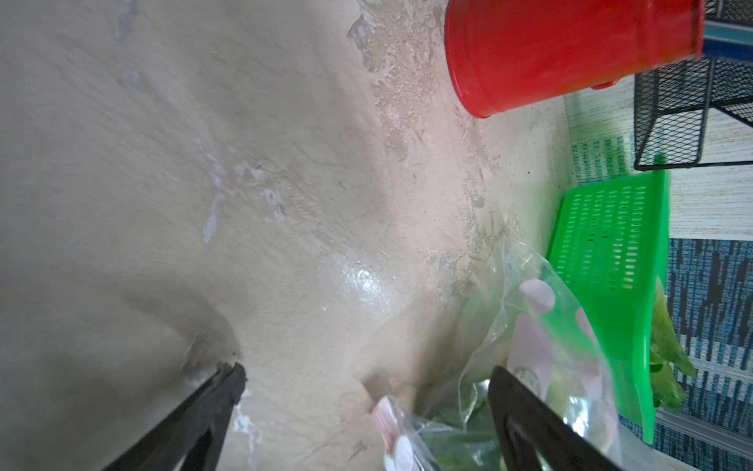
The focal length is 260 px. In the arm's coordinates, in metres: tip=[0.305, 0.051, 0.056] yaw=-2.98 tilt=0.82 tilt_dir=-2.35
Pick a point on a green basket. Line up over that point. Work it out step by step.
Green basket: pixel (610, 242)
Going straight down, the gripper lands at: (309, 340)
Offset right in the picture ≈ 0.332 m
Offset up in the picture ≈ 0.031 m
Picture right, in the arm's axes = (cos(yaw), sin(yaw)) = (cos(-2.98), sin(-2.98)) = (-0.987, -0.161)
Picture up, in the arm's axes = (-sin(yaw), cos(yaw)) = (0.161, -0.987)
Move = offset right · picture right + offset up · picture up = 0.332 · (-0.987, -0.161) + 0.031 · (0.161, -0.987) = (-0.323, -0.084) m
New position = tip + move = (0.305, 0.051) + (-0.323, -0.084) = (-0.018, -0.033) m
Distance to move = √((-0.323)² + (-0.084)²) = 0.334 m
Lined up to begin with (within 0.02 m)? 0.334 ≥ 0.02, so no
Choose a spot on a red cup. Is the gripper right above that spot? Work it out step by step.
Red cup: pixel (529, 51)
Going straight down, the gripper lands at: (309, 340)
Offset right in the picture ≈ 0.116 m
Offset up in the picture ≈ 0.147 m
Picture right, in the arm's axes = (cos(yaw), sin(yaw)) = (cos(-2.98), sin(-2.98)) = (-0.987, -0.161)
Picture up, in the arm's axes = (-sin(yaw), cos(yaw)) = (0.161, -0.987)
Move = offset right · picture right + offset up · picture up = 0.116 · (-0.987, -0.161) + 0.147 · (0.161, -0.987) = (-0.091, -0.164) m
New position = tip + move = (0.305, 0.051) + (-0.091, -0.164) = (0.214, -0.113) m
Distance to move = √((-0.091)² + (-0.164)²) = 0.188 m
Lined up (within 0.02 m)? 0.188 ≥ 0.02, so no
